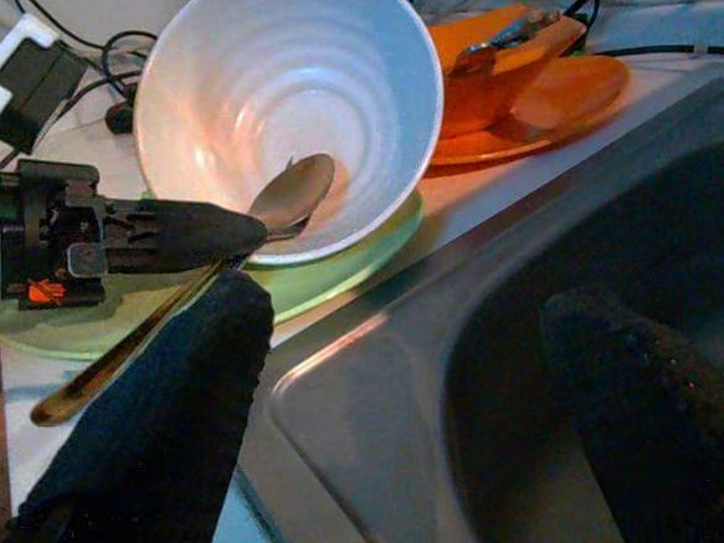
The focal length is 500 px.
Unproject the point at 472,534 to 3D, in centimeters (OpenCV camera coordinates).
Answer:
(3.1, 7.3, 13.7)

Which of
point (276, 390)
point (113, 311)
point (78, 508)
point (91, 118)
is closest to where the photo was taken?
point (78, 508)

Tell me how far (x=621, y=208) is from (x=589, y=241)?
3.1cm

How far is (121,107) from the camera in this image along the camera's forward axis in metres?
0.598

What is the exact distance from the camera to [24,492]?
177 mm

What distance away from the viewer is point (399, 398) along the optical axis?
0.173m

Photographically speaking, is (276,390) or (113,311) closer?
(276,390)

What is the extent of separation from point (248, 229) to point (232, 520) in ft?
0.406

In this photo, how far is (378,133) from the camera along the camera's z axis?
268 mm

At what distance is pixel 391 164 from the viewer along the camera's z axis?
256 mm

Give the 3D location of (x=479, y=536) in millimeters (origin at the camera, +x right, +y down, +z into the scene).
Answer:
(33, 74, 139)

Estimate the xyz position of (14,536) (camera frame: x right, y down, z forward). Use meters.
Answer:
(-0.036, 0.027, 0.053)

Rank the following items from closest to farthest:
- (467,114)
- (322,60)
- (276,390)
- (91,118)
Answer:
(276,390) → (322,60) → (467,114) → (91,118)

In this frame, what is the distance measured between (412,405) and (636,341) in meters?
0.106

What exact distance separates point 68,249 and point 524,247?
0.636 feet

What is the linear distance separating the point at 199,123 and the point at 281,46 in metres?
0.065

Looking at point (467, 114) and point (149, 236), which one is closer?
point (149, 236)

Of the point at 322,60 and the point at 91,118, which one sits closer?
the point at 322,60

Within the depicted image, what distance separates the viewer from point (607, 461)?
0.261ft

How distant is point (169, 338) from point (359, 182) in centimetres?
20.1

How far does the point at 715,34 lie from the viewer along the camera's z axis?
0.386 metres

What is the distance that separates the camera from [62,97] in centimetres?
19.6

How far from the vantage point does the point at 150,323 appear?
210 mm
